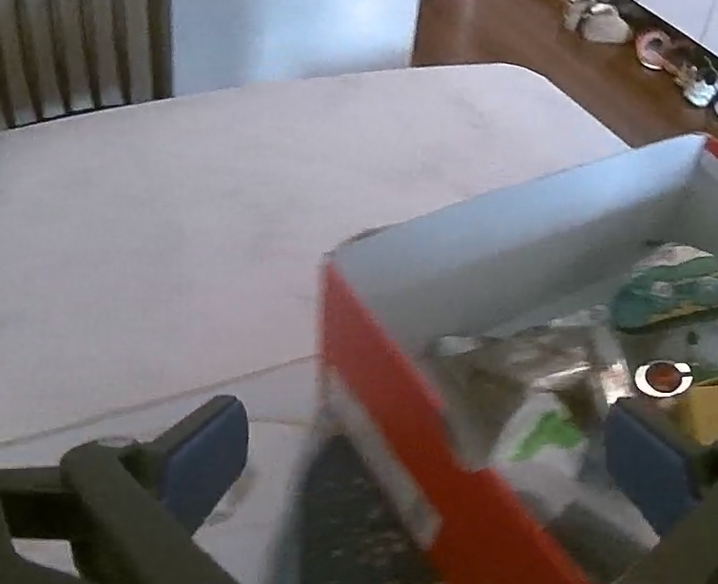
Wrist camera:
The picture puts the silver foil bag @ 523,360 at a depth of three hundred seventy-one millimetres.
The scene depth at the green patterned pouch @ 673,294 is three hundred eighty-one millimetres.
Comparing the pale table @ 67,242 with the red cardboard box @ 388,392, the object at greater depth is the pale table.
